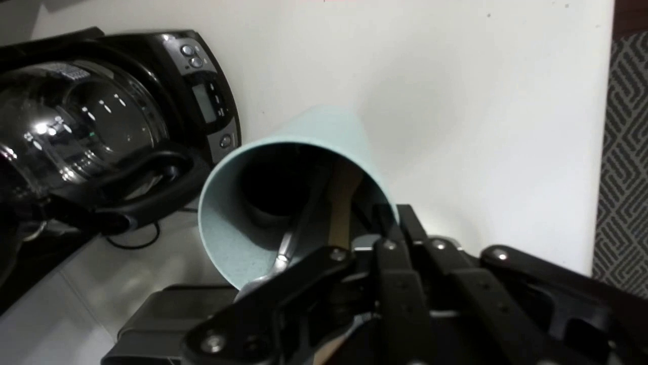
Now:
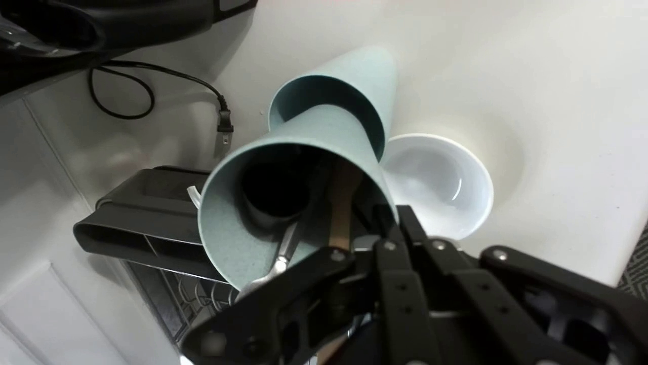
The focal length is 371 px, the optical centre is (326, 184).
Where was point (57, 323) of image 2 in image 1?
out of view
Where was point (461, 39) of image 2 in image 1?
[406, 154]
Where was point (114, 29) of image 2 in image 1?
[141, 214]
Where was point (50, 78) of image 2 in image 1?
[84, 246]
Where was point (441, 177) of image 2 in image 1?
hidden
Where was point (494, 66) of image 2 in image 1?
[436, 170]
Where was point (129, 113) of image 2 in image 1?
[139, 243]
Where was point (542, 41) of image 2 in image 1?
[467, 149]
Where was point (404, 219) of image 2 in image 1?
on the gripper
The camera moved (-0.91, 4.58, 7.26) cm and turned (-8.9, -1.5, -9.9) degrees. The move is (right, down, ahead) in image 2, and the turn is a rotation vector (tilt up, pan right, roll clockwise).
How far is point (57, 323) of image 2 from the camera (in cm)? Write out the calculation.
Same point in image 1: out of view, so can't triangulate
Depth ≈ 48.5 cm
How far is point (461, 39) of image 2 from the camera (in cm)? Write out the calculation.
Same point in image 1: (406, 154)
Lens distortion: small
Without the rotation = (406, 154) rotated by (8.9, 1.5, 9.9) degrees = (427, 110)
Disparity in y = 110 − 39 = 71 px
Pixels from centre = 110 − 184 = -74 px
Depth = (focal length × move down − pixels from centre × move ahead) ÷ disparity = (371 × 4.58 − (-74) × 7.26) ÷ 71 = (1699.18 − (-537.24)) ÷ 71 = 2236.42 ÷ 71 = 31.5 cm
